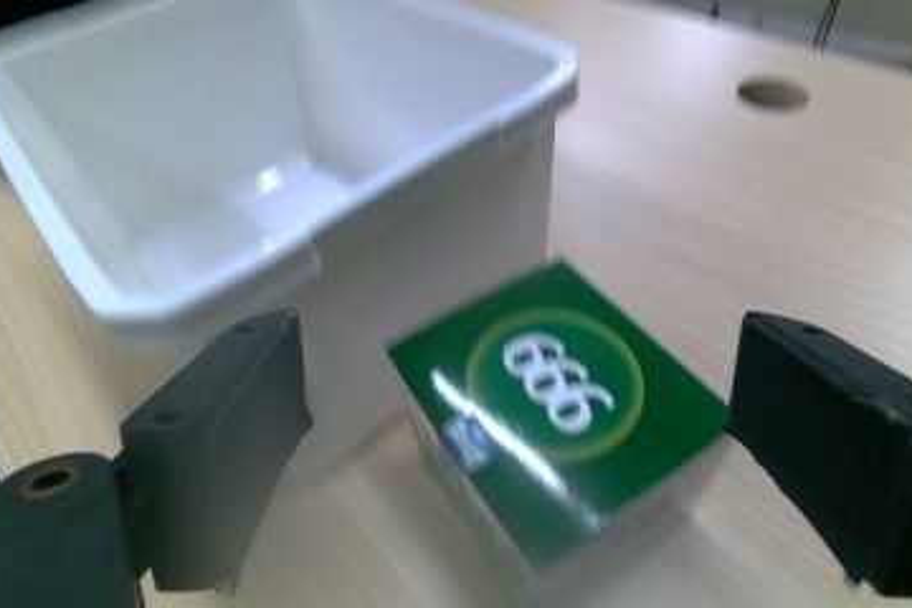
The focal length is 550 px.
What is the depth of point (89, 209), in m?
0.286
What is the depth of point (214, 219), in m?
0.350
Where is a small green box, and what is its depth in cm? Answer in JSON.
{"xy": [563, 419], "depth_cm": 16.3}
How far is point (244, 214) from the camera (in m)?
0.352
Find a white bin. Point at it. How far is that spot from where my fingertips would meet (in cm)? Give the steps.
Where the fingertips would meet: at (510, 346), depth ≈ 11.2 cm
White bin: at (269, 153), depth ≈ 37.0 cm
Forward = object depth - fingertip depth = 37.0 - 11.2 = 25.8 cm
Right of the fingertips ≈ -14.2 cm
Down from the fingertips ≈ -11.1 cm
Straight-line distance = √(forward² + right² + down²) = √(25.8² + (-14.2)² + (-11.1)²) = 31.5 cm
